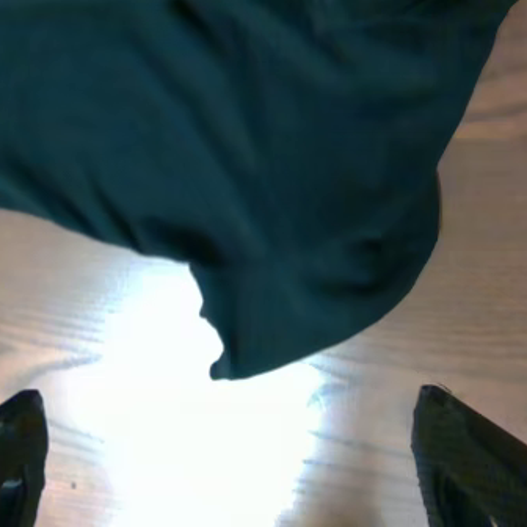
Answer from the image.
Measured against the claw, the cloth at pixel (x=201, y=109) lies left.
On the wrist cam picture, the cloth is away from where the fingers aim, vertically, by 0.007 meters up.
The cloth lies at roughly 0.361 meters from the camera.
